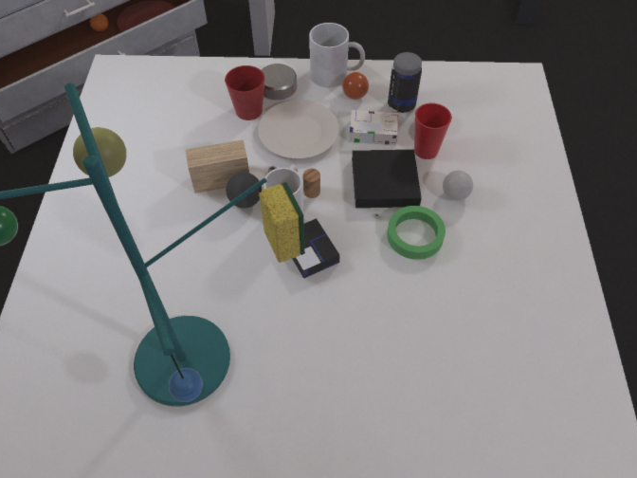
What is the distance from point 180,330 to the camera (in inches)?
38.98

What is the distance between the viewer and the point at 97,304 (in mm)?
1033

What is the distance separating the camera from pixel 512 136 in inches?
49.25

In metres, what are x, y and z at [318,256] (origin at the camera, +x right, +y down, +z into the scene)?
(-0.001, 0.030, 1.054)

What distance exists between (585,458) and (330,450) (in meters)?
0.37

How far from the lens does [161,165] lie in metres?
1.21

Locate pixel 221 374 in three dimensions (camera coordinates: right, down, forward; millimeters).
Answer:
(-151, 210, 948)

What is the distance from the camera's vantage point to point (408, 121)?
1.27 metres

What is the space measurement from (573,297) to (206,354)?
2.047 feet

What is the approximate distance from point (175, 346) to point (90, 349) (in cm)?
17.2

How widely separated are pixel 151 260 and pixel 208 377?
281mm

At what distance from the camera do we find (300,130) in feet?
4.12

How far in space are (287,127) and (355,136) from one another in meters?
0.14

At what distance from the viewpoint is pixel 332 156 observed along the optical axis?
1221mm

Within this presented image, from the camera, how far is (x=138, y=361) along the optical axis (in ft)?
3.15

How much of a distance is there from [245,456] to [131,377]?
223 millimetres

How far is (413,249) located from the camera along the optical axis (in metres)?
1.06

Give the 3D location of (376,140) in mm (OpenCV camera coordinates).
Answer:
(118, -198, 1231)
